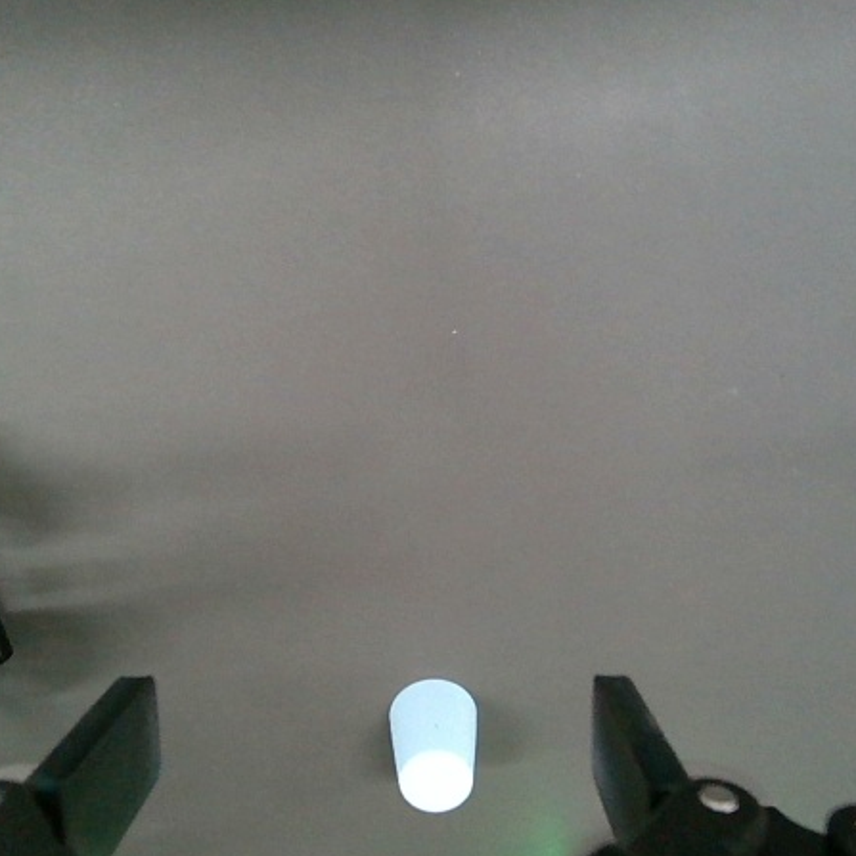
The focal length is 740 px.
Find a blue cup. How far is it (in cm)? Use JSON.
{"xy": [431, 747], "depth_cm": 55.1}
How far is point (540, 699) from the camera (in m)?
0.64
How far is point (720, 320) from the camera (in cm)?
54.6
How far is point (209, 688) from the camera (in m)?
0.63
